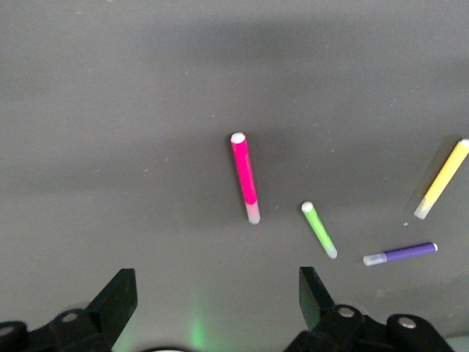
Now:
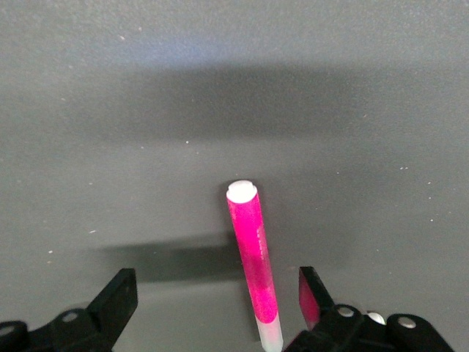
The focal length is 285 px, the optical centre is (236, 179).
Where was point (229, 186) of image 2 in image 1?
[232, 136]
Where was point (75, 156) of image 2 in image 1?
[162, 123]
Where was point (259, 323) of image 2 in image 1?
[248, 205]
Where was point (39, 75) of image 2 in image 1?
[150, 89]
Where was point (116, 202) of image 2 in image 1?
[179, 144]
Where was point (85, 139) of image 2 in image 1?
[167, 116]
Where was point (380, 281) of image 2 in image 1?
[310, 183]
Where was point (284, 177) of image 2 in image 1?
[258, 130]
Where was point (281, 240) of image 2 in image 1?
[258, 161]
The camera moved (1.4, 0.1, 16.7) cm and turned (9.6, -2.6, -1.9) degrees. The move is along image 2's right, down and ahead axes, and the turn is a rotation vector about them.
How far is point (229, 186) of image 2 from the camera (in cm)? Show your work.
In image 1: (232, 136)
Lens distortion: small
Without the rotation = (232, 136) rotated by (-9.6, 2.6, 1.9) degrees = (246, 184)
Disparity in x = 246 - 229 = 17 px
Pixels from centre = 246 - 236 = 10 px
Depth = (focal length · move right - pixels from centre · move ahead) / disparity = (285 · 1.4 - 10 · 16.7) / 17 = (399 - 167) / 17 = 232 / 17 = 13.6 cm
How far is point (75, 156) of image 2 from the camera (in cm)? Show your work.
In image 1: (162, 123)
Lens distortion: small
Without the rotation = (162, 123) rotated by (-9.6, 2.6, 1.9) degrees = (178, 170)
Disparity in x = 178 - 75 = 103 px
Pixels from centre = 178 - 236 = -58 px
Depth = (focal length · move right - pixels from centre · move ahead) / disparity = (285 · 1.4 - (-58) · 16.7) / 103 = (399 - (-968.6)) / 103 = 1367.6 / 103 = 13.3 cm
